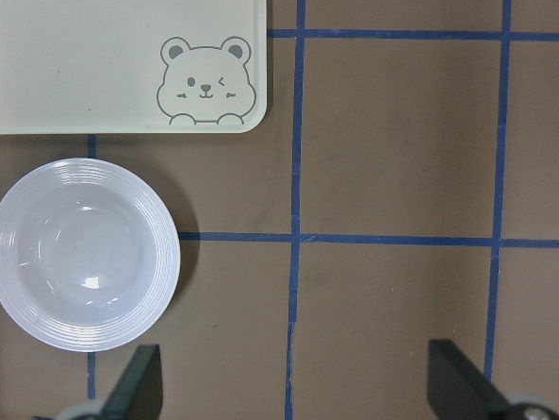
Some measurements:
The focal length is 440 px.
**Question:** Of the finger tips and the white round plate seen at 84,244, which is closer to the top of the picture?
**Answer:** The white round plate seen at 84,244 is nearer the top of the picture than the finger tips.

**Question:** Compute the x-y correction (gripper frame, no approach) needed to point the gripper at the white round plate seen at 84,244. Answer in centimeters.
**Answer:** The alignment correction needed for the white round plate seen at 84,244 in the gripper frame is 22.2 cm left and 4.4 cm down.

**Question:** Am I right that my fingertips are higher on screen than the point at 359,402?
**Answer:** Yes.

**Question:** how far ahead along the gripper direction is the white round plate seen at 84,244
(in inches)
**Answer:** Moving straight along its axis, the tool tip reaches the level of the white round plate seen at 84,244 after 14.2 in.

